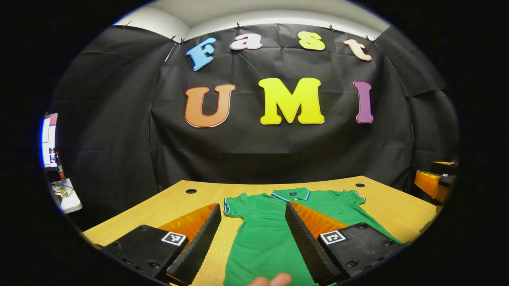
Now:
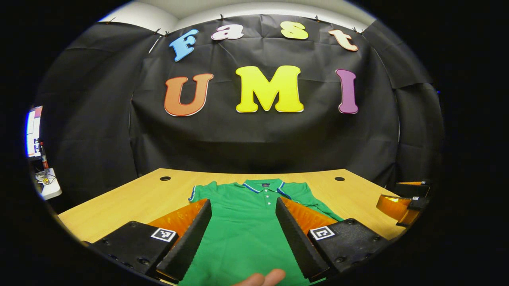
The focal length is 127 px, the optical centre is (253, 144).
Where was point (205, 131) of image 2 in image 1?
[230, 143]
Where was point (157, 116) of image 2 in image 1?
[178, 128]
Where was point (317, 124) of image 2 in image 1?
[337, 134]
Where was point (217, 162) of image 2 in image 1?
[242, 173]
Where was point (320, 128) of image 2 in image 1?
[340, 138]
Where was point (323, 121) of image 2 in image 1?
[342, 132]
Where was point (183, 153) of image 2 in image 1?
[206, 165]
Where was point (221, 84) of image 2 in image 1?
[244, 95]
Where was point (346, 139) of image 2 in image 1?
[362, 147]
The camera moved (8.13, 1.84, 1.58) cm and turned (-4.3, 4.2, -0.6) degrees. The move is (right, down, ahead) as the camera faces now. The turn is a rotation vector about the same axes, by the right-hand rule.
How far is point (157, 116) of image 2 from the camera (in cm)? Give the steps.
Same point in image 1: (178, 128)
Lens distortion: too large to triangulate
Estimated depth ≈ 61.6 cm
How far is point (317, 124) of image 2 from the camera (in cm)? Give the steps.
Same point in image 1: (337, 134)
Lens distortion: too large to triangulate
Estimated depth ≈ 58.6 cm
